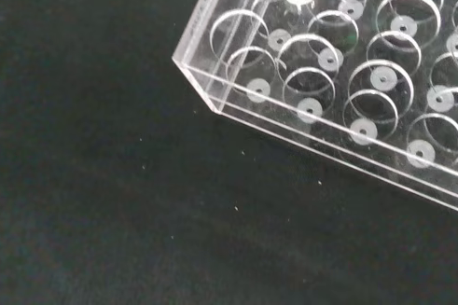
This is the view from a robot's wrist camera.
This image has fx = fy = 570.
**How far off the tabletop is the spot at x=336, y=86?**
0.0 cm

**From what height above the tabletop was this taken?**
24.5 cm

